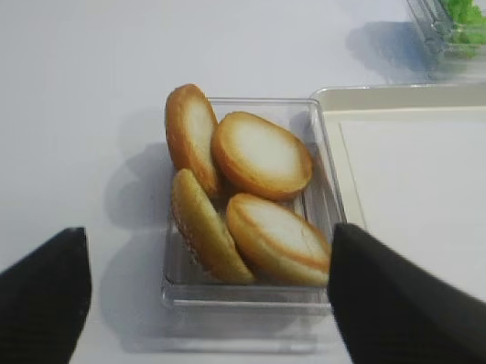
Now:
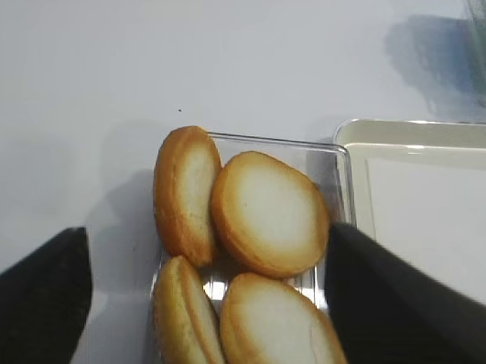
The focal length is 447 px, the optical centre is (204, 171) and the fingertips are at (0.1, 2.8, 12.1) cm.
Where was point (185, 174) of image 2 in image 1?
[189, 114]
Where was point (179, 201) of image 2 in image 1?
[186, 131]
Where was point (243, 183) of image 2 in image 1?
[237, 130]
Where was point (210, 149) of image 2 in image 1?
[208, 107]
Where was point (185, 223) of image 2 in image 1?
[192, 149]
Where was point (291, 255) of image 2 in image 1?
[281, 179]
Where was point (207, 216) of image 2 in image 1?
[209, 155]
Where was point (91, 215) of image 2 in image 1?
[115, 176]
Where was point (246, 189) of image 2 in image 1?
[240, 134]
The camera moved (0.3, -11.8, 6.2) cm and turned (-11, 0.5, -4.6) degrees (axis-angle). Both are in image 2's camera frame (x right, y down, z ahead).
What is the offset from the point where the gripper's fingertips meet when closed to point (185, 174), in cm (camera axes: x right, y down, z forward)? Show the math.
Same point in image 1: (189, 114)
Lens distortion: small
Corrected for the turn = (189, 114) rotated by (11, -0.5, 4.6) degrees = (193, 22)
Shift in y = 22 - 174 = -152 px
Pixels from centre = 22 - 171 = -149 px
Depth = (focal length · move down - pixels from centre · move ahead) / shift = (447 · (-11.8) - (-149) · 6.2) / (-152) = (-5274.6 - (-923.8)) / (-152) = -4350.8 / (-152) = 28.6 cm
Right of the camera = (x - centre x) · depth / focal length = (185 - 204) · 28.6 / 447 = -1.2 cm
Down from the camera = (y - centre y) · depth / focal length = (174 - 171) · 28.6 / 447 = 0.2 cm
Offset = (right, down, depth) - fingertips = (-1.2, 0.2, 28.6) - (0.1, 2.8, 12.1) = (-1.3, -2.6, 16.5) cm
Between the fingers? no
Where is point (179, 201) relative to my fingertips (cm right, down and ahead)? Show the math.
Same point in image 1: (186, 131)
Lens distortion: small
Corrected for the turn = (186, 131) rotated by (11, -0.5, 4.6) degrees = (188, 40)
Shift in y = 40 - 201 = -161 px
Pixels from centre = 40 - 171 = -131 px
Depth = (focal length · move down - pixels from centre · move ahead) / shift = (447 · (-11.8) - (-131) · 6.2) / (-161) = (-5274.6 - (-812.2)) / (-161) = -4462.4 / (-161) = 27.7 cm
Right of the camera = (x - centre x) · depth / focal length = (179 - 204) · 27.7 / 447 = -1.5 cm
Down from the camera = (y - centre y) · depth / focal length = (201 - 171) · 27.7 / 447 = 1.9 cm
Offset = (right, down, depth) - fingertips = (-1.5, 1.9, 27.7) - (0.1, 2.8, 12.1) = (-1.6, -0.9, 15.6) cm
Between the fingers? no
